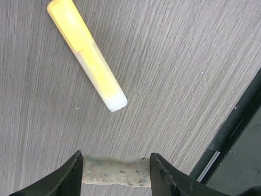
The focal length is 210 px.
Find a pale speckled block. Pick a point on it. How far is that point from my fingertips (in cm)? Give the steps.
Where the fingertips would meet: at (118, 154), depth ≈ 14.9 cm
Pale speckled block: at (115, 173), depth ≈ 14.6 cm
Ahead = object depth − fingertip depth = 14.6 − 14.9 = -0.3 cm
Right of the fingertips ≈ -0.2 cm
Down from the fingertips ≈ 1.3 cm
Total distance = √(ahead² + right² + down²) = √((-0.3)² + (-0.2)² + 1.3²) = 1.3 cm
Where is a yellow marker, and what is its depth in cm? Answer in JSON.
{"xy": [87, 52], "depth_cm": 19.7}
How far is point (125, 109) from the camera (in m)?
0.244
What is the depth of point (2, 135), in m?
0.256
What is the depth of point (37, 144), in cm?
26.4
